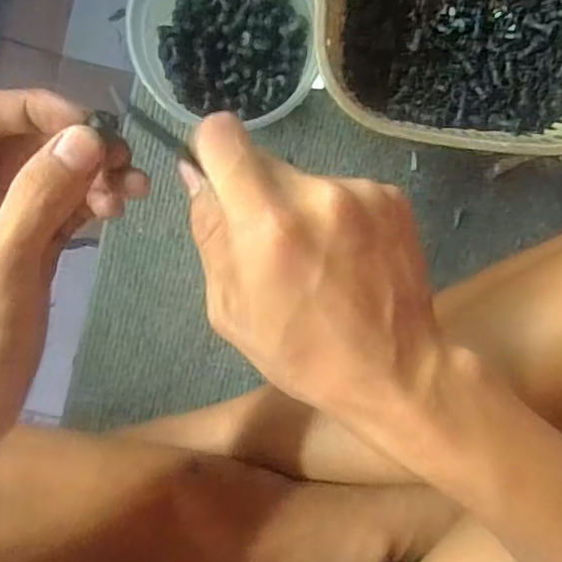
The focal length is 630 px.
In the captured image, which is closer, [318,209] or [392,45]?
[318,209]

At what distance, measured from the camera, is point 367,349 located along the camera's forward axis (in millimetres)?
233

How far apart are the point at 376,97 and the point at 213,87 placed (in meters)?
0.10

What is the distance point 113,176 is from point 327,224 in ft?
0.27

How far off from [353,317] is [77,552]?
20.3 cm

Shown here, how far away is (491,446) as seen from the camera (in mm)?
242

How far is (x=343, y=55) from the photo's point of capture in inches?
15.76

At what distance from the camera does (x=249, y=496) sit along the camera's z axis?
37.4cm

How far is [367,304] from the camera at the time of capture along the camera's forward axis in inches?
9.14

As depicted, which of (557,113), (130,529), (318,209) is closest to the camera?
(318,209)

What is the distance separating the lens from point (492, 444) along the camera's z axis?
0.24m

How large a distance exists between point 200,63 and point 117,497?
0.863 feet

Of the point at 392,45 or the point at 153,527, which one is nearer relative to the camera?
the point at 153,527

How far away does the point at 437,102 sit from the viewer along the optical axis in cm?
40.5

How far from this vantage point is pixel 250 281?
225 mm

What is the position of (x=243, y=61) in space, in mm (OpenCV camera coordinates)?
(-24, -141, 398)

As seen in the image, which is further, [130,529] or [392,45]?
[392,45]

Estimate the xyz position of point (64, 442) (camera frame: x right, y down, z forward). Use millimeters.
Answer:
(-114, 84, 342)

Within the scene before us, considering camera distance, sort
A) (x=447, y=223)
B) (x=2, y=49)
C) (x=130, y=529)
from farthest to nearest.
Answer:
(x=2, y=49), (x=447, y=223), (x=130, y=529)

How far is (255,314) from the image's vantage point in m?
0.23

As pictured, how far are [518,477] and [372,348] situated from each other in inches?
2.95

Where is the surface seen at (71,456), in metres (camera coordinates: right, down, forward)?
(-0.109, 0.091, 0.342)

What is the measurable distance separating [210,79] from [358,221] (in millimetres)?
219
